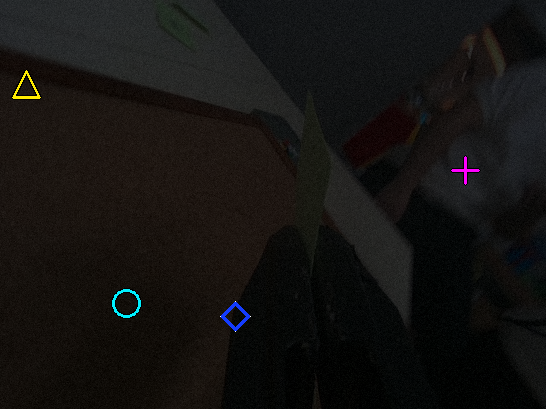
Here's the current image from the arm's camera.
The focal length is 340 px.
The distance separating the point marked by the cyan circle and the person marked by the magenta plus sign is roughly 95.5 cm.
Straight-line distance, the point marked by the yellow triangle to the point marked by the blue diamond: 18.8 cm.
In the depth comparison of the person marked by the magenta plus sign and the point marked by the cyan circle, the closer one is the point marked by the cyan circle.
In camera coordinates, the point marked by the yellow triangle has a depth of 17.6 cm.
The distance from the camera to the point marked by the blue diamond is 6.4 cm.
